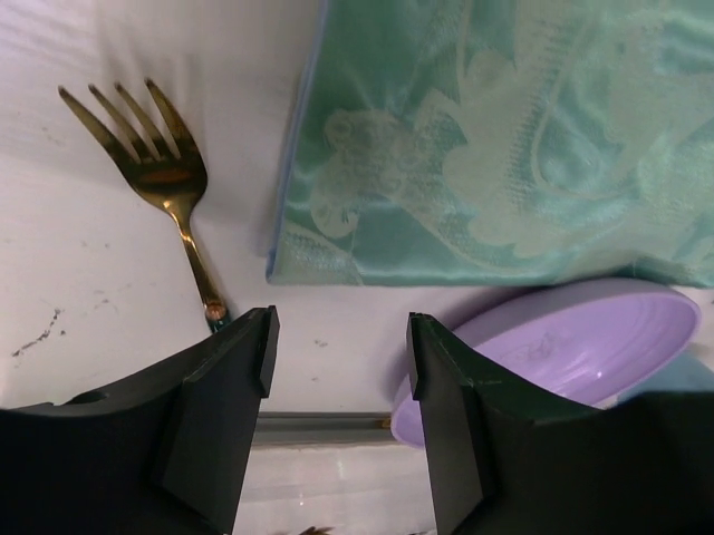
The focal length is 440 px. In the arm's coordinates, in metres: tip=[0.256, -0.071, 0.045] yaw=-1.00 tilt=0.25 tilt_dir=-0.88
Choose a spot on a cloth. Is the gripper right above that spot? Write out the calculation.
Cloth: pixel (480, 142)
Going straight down, the gripper lands at: (322, 256)
Error right in the picture ≈ 0.054 m
Error up in the picture ≈ 0.045 m
Picture right, in the arm's axes = (cos(yaw), sin(yaw)) = (cos(-1.00), sin(-1.00)) = (0.540, -0.841)
Picture up, in the arm's axes = (-sin(yaw), cos(yaw)) = (0.841, 0.540)
Move = error right × picture right + error up × picture up = 0.054 × (0.540, -0.841) + 0.045 × (0.841, 0.540) = (0.067, -0.021) m
Goal = tip + move = (0.256, -0.071) + (0.067, -0.021) = (0.323, -0.092) m
Distance to move = √(0.067² + (-0.021)²) = 0.070 m
Lined up (within 0.02 m)? 0.070 ≥ 0.02, so no
